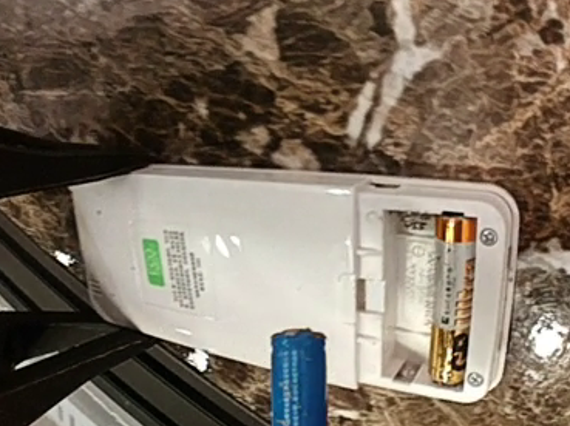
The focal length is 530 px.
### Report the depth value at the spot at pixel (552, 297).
0.12 m

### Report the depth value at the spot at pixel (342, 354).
0.13 m

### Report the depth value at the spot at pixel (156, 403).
0.22 m

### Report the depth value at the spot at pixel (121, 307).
0.17 m

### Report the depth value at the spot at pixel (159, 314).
0.16 m

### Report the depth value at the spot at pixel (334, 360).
0.14 m

